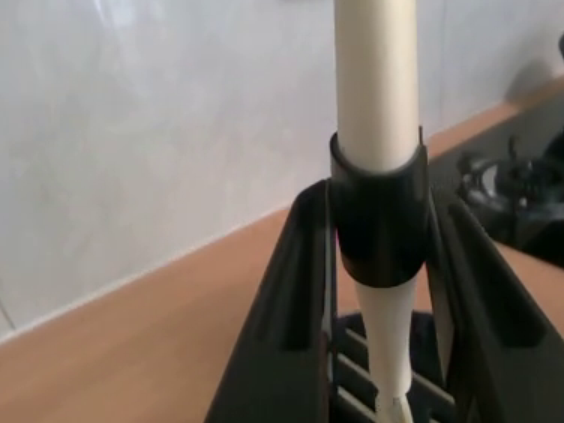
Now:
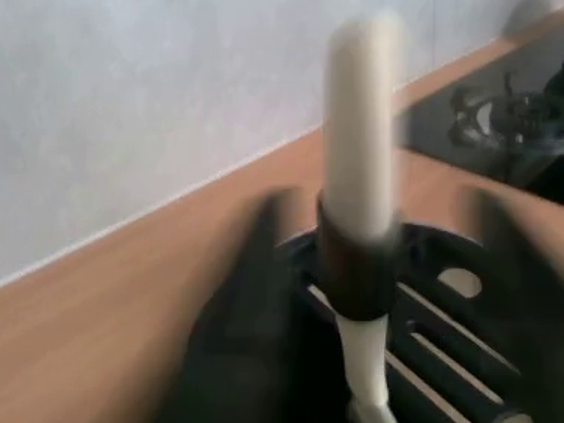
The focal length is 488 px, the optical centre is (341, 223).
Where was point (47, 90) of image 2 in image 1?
[82, 148]
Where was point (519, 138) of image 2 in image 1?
[523, 202]
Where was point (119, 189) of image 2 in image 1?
[140, 240]
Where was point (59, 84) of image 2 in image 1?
[93, 142]
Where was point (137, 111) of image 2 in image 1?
[162, 167]
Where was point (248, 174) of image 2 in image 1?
[262, 228]
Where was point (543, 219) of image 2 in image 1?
[547, 283]
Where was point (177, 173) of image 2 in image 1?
[195, 225]
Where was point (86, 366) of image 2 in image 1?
[105, 417]
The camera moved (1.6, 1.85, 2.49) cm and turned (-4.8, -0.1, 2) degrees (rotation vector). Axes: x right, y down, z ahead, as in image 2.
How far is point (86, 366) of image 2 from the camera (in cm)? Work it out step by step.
In image 1: (105, 417)
Lens distortion: small
Without the rotation = (105, 417) rotated by (4.8, 0.1, -2) degrees = (119, 379)
Shift in x = 119 - 86 = 33 px
Pixels from centre = 119 - 341 = -222 px
Depth = (focal length * move right - pixels from centre * move ahead) / shift = (488 * 1.6 - (-222) * 2.49) / 33 = (780.8 - (-552.78)) / 33 = 1333.58 / 33 = 40.4 cm
